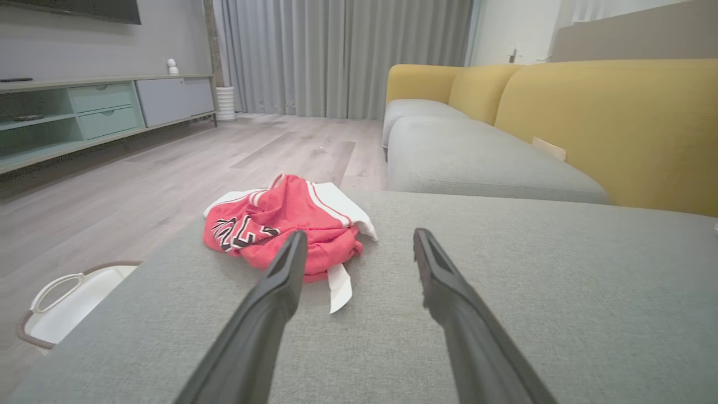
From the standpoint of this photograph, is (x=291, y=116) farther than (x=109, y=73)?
Yes

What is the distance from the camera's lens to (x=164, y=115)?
2106 millimetres

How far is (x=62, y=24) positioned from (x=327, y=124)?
2.268 metres

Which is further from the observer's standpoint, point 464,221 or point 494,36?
point 494,36

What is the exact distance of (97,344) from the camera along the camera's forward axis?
0.230 m

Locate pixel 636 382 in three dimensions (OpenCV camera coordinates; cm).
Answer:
(22.3, 13.6, 20.4)

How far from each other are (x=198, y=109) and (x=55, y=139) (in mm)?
1206

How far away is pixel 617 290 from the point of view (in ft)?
0.932

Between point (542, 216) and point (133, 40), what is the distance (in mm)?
3132

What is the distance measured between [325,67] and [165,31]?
178.2cm

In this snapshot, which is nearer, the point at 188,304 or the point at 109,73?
the point at 188,304

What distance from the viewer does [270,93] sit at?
3774mm

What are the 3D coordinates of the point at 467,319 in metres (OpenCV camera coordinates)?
(0.027, 0.026, 0.067)

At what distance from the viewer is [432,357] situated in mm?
222

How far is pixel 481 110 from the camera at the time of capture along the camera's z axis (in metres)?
1.775

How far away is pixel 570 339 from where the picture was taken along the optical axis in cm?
23.5

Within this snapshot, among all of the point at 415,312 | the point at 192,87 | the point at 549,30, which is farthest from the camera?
the point at 192,87

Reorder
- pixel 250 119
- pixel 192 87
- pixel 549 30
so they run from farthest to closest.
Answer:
1. pixel 250 119
2. pixel 192 87
3. pixel 549 30

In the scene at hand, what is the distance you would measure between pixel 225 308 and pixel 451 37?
404.4 centimetres

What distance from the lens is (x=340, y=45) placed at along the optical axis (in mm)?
3447

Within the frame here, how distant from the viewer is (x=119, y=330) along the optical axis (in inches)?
9.51

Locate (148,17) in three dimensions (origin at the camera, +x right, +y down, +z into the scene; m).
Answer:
(-1.833, -1.715, 2.266)

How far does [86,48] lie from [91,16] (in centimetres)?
22.2
